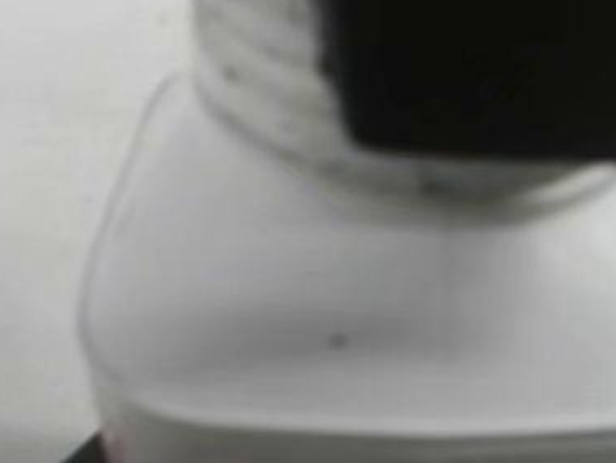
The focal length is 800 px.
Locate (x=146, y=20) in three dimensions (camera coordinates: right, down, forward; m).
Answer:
(-0.063, -0.082, 0.315)

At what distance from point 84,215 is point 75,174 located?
2.0cm

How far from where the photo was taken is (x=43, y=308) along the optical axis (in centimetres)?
19.7

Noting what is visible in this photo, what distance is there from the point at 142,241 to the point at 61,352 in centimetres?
3.6

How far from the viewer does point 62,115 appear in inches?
10.31

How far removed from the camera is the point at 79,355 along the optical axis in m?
0.19

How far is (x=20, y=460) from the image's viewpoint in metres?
0.17

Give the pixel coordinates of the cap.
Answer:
[245, 33]

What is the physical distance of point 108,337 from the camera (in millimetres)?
179

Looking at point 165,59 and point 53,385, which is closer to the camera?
point 53,385

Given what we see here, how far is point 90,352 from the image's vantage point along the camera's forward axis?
181 mm

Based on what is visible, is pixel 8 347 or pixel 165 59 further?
pixel 165 59

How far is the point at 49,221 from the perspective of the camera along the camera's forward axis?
0.22 m

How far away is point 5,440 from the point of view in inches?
6.65

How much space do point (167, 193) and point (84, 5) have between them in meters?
0.13

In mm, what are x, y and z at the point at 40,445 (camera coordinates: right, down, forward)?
(-54, 43, 168)

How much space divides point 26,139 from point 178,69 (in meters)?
0.06
